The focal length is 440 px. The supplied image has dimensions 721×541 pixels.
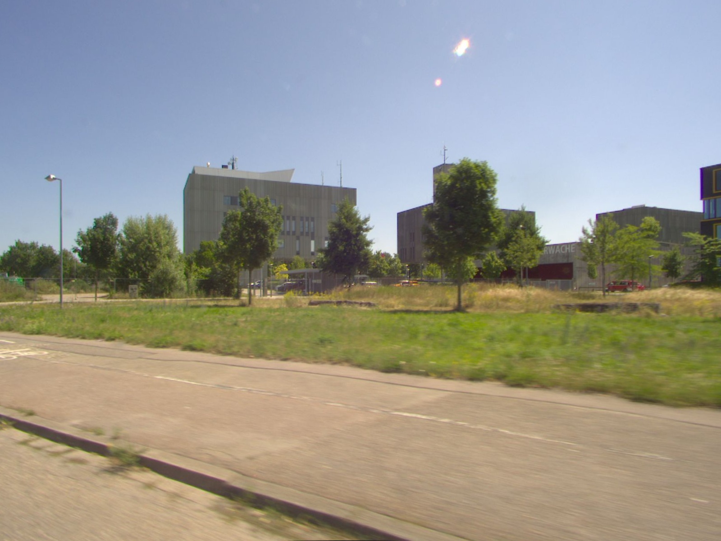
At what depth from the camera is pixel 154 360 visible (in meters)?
7.61

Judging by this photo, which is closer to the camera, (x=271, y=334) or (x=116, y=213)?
(x=271, y=334)

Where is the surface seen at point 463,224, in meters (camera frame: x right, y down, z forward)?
(4.66, -2.01, 20.34)

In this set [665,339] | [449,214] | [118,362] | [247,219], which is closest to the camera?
[118,362]

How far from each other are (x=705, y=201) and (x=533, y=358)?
68677 millimetres

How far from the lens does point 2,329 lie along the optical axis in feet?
40.3

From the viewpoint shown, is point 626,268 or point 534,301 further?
point 626,268

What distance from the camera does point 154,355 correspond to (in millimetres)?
8035

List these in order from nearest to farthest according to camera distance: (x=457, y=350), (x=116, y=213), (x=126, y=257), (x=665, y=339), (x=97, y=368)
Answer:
(x=97, y=368) → (x=457, y=350) → (x=665, y=339) → (x=116, y=213) → (x=126, y=257)

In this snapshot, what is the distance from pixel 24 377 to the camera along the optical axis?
6368 mm

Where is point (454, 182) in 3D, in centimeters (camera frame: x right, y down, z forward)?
(438, -393, 2093)

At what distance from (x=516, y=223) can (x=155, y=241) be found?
1570 inches

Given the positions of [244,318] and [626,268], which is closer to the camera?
[244,318]

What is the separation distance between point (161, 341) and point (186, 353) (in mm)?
1345

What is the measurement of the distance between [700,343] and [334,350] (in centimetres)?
782

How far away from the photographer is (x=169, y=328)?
1133 centimetres

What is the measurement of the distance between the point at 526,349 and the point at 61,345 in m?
9.52

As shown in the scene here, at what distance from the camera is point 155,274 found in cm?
4478

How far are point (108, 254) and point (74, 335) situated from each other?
23635 mm

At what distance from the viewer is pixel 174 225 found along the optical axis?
165 feet

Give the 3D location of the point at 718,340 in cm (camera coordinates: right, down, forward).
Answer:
(787, 148, 1009)

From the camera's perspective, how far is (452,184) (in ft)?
69.9

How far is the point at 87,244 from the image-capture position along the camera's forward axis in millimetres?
30735
